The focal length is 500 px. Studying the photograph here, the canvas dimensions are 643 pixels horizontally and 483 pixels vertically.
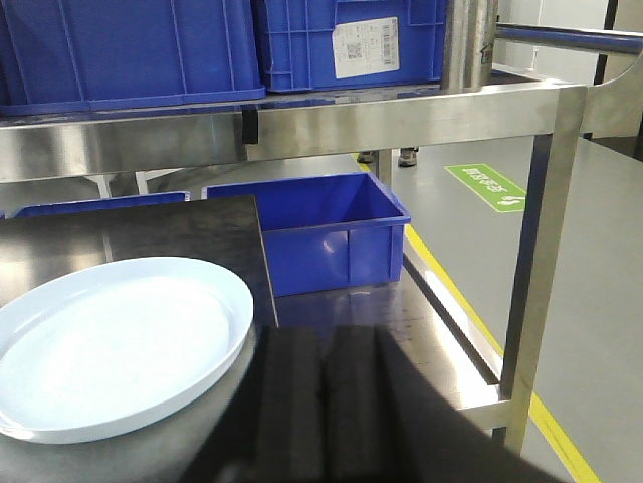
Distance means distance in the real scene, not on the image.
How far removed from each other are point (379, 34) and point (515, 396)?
0.607 meters

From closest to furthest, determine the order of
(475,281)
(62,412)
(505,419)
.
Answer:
(62,412) < (505,419) < (475,281)

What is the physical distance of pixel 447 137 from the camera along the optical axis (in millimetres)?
606

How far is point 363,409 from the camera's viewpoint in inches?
3.44

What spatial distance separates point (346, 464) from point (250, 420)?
1.8cm

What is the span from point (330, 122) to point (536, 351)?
0.505 meters

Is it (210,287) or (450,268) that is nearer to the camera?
(210,287)

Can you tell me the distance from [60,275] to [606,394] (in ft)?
4.801

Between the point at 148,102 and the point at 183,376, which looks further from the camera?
the point at 148,102

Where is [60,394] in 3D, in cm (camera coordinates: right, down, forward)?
(-15.4, 10.1, 29.8)

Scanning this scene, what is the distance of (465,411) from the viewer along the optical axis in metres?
0.822

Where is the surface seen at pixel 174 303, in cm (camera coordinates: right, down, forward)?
(-11.2, 6.0, 38.1)

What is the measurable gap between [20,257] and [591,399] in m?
1.445

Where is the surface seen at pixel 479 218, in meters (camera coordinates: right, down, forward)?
(0.790, -0.026, 2.523)

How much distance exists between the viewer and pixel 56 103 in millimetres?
672

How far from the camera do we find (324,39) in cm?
69.8

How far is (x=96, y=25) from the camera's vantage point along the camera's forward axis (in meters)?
0.644

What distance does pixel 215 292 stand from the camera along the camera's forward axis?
0.387 m

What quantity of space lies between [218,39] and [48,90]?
9.19 inches

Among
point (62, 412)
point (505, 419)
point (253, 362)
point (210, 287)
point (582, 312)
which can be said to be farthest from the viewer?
point (582, 312)

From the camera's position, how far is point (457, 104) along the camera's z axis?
59.1cm

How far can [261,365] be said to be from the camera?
3.84 inches

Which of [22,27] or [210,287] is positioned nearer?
[210,287]
